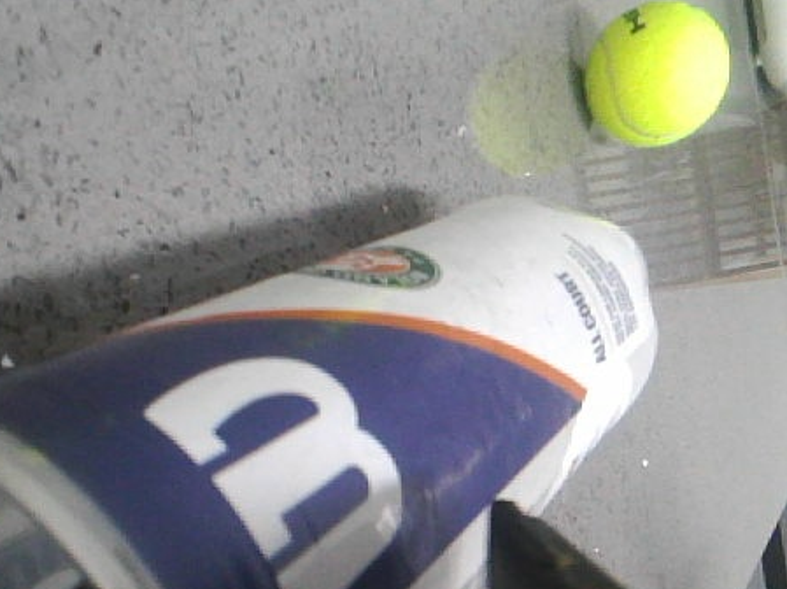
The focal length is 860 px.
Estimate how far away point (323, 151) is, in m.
0.234
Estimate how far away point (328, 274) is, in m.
0.152
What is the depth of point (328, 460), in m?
0.110
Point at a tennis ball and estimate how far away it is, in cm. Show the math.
Position in the image: (658, 72)
Endpoints: (586, 74), (728, 74)
Apparent size = 728 − 586 = 142 px
Physical size ≈ 6.4 cm
Distance from the camera = focal length × physical size / apparent size = 860 × 6.4 / 142 = 38.8 cm
